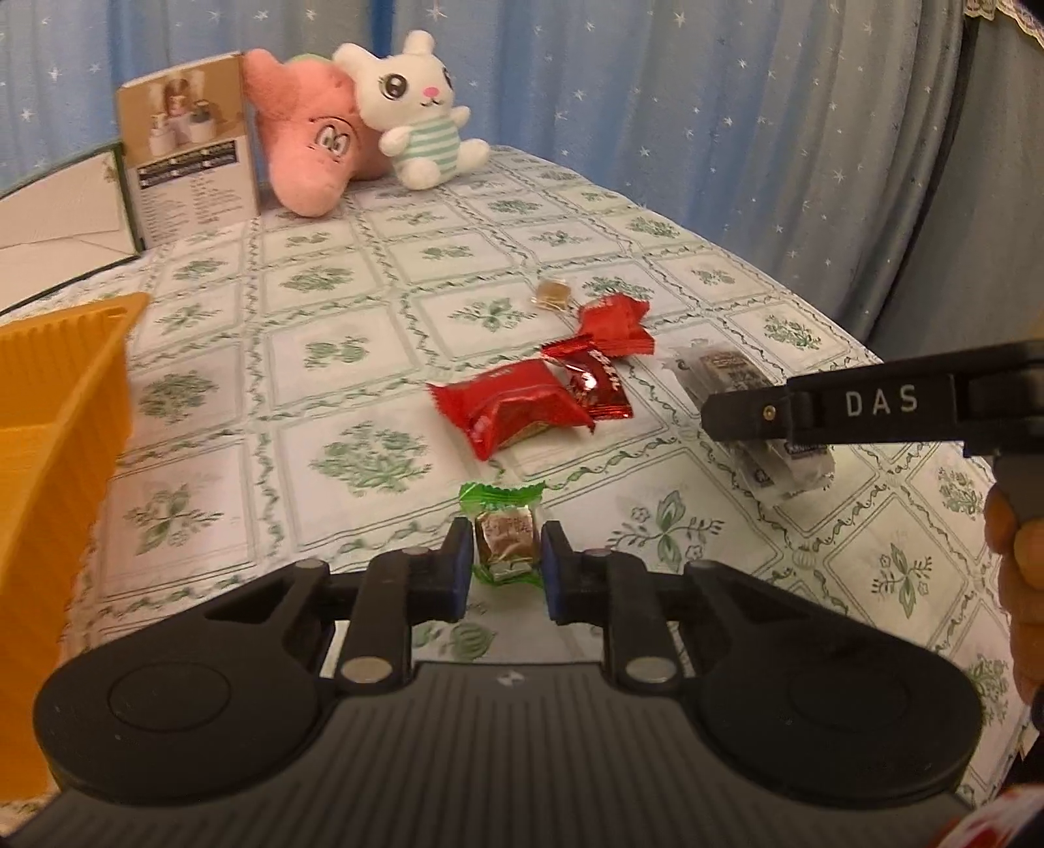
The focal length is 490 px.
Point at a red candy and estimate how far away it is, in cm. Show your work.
Location: (502, 402)
Opposite edges: (500, 367), (520, 437)
Apparent span = sqrt((520 - 500)^2 + (437 - 367)^2) = 73 px
Real span: about 3.3 cm
Distance from the camera = focal length * real span / apparent span = 490 * 3.3 / 73 = 22.2 cm
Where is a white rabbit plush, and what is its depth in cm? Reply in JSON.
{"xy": [404, 92], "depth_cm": 40.3}
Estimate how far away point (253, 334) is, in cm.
27.9
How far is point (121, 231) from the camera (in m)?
0.345
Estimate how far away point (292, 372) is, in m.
0.256
